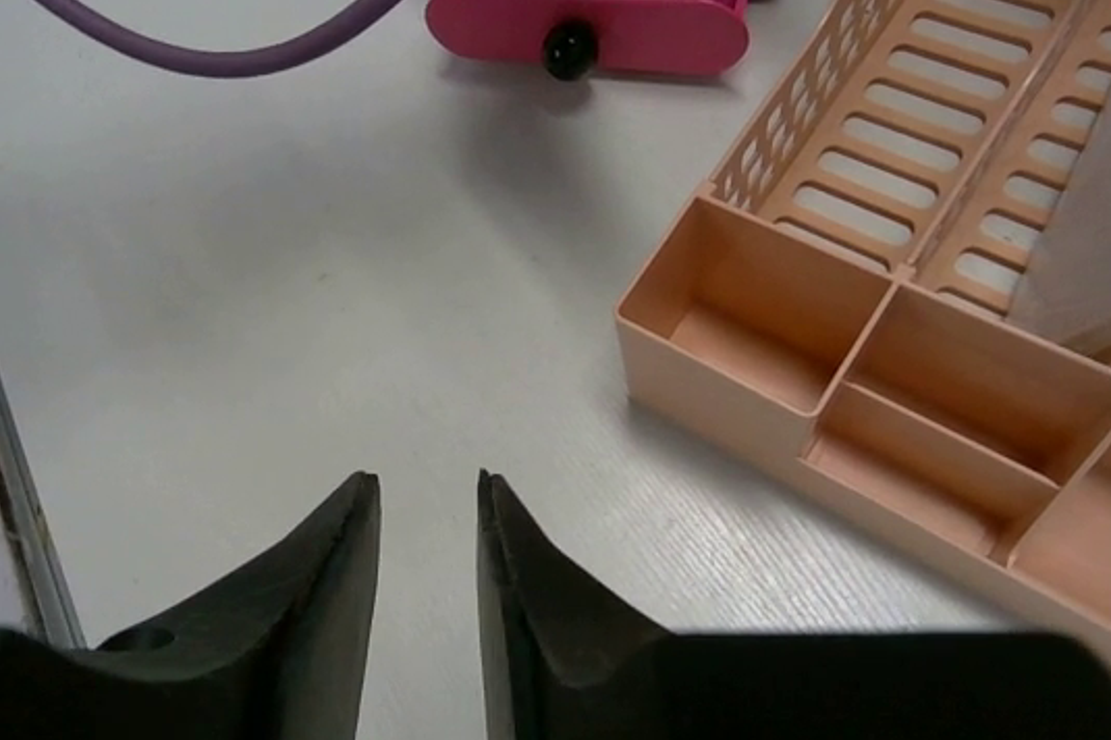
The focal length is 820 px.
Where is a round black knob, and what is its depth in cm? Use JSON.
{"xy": [570, 46], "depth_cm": 42.6}
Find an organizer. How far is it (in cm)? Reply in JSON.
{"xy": [815, 319], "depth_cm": 34.2}
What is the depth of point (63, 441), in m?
0.470
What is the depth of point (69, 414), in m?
0.477
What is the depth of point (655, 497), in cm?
37.1
